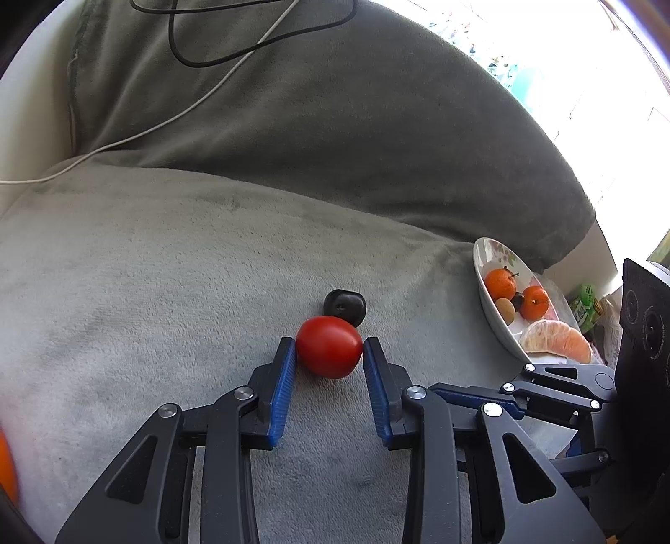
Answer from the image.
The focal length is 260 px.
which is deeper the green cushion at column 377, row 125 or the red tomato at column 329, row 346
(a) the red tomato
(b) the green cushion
b
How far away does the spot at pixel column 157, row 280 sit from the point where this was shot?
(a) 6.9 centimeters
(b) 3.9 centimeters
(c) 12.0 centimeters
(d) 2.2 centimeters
c
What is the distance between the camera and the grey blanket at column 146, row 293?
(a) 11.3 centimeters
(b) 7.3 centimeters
a
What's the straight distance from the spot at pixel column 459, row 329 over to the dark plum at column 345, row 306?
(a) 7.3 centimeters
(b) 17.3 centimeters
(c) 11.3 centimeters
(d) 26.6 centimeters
c
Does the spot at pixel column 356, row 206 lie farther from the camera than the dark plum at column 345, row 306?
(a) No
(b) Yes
b
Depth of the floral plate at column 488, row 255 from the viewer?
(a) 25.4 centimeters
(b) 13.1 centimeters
a
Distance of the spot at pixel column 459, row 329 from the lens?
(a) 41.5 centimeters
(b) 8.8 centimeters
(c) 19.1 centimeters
c
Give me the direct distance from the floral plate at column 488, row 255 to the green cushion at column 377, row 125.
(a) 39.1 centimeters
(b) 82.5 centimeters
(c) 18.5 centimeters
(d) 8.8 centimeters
c
